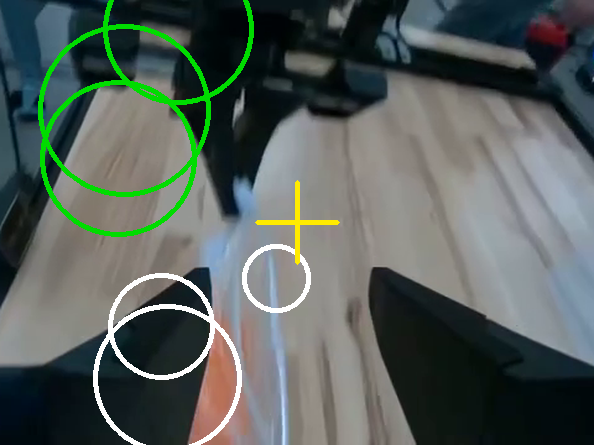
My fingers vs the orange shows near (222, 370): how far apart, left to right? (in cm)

Left 3.7 cm

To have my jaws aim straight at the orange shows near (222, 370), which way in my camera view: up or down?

Down

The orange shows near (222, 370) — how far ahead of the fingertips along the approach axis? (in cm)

14.7 cm

